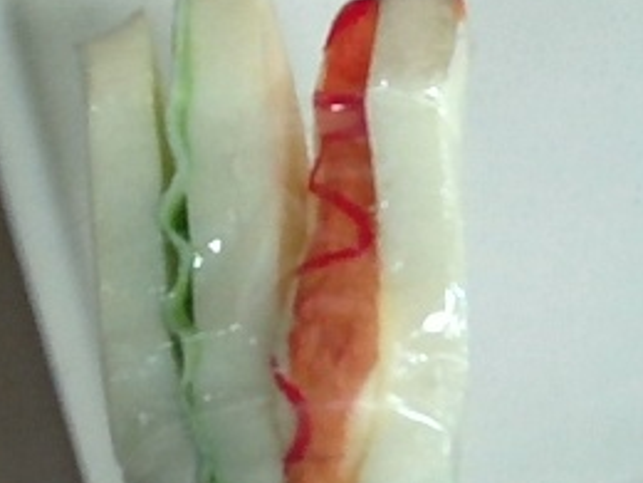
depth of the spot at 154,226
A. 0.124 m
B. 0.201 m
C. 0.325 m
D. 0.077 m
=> A
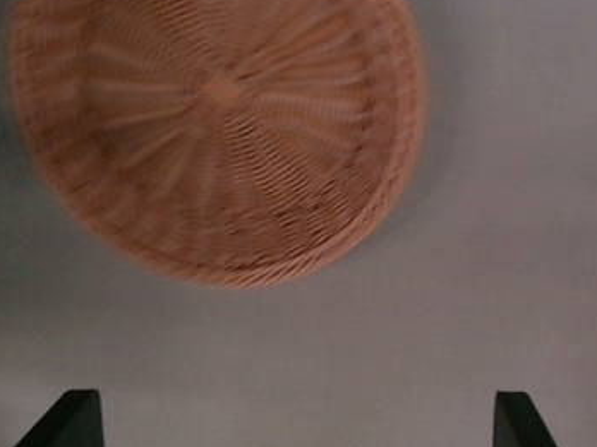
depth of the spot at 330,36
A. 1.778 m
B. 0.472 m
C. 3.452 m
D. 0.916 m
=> B
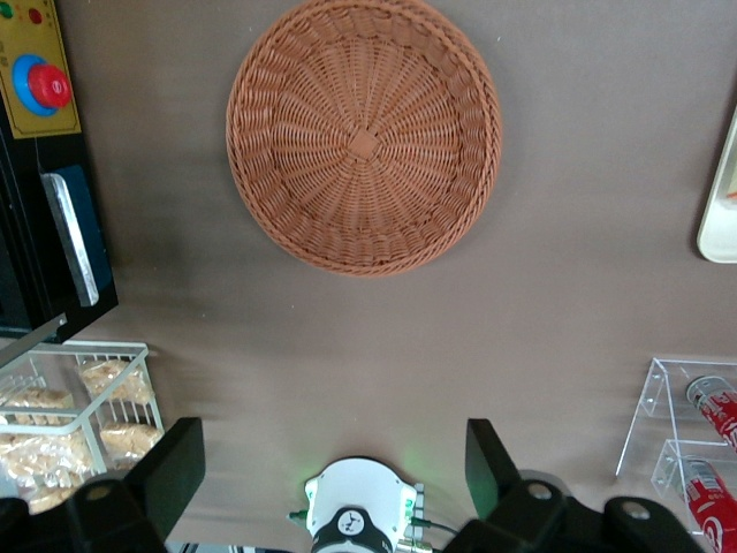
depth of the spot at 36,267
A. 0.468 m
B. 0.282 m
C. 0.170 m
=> A
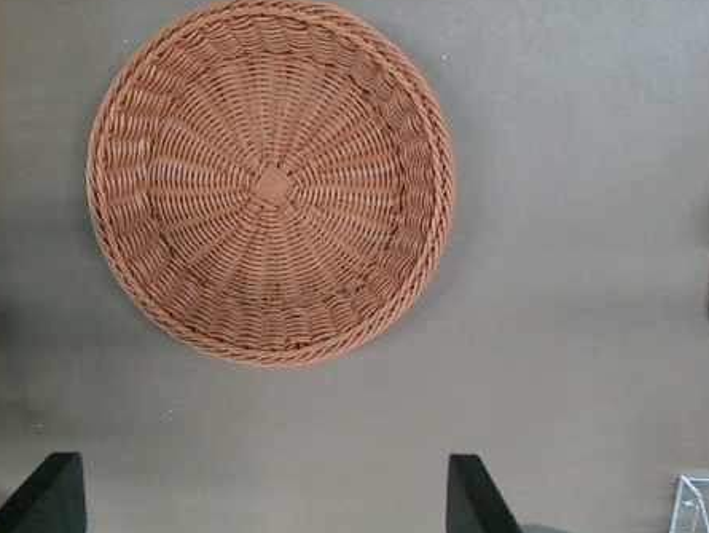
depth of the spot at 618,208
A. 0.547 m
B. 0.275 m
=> A
